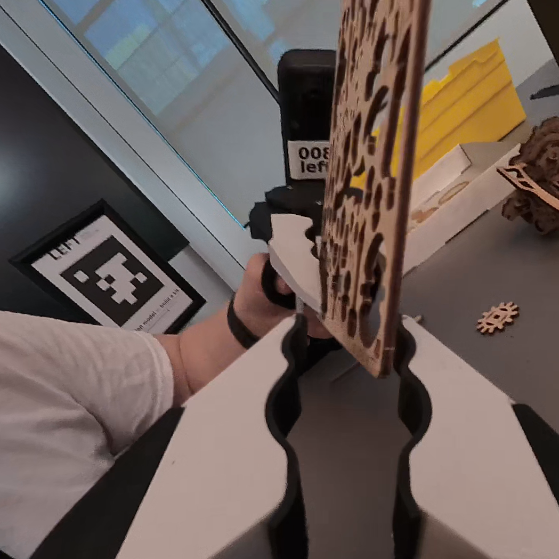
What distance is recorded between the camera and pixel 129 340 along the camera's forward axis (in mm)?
477

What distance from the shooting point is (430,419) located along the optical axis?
0.08 metres

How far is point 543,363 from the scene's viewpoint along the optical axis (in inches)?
8.15

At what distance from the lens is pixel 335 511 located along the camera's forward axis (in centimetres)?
23.4

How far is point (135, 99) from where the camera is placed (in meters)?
3.07

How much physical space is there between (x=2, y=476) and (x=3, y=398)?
6.6 cm

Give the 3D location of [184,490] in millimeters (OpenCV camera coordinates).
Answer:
(-16, 37, 73)

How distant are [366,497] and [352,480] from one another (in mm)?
22

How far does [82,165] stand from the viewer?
1.58 meters

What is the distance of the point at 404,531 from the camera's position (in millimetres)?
66

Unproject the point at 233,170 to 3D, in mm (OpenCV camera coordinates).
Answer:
(-261, -674, 3106)

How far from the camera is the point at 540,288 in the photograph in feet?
0.85

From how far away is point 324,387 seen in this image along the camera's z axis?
0.38 metres

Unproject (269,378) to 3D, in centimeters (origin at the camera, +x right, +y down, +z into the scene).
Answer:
(-0.2, 2.4, 10.2)
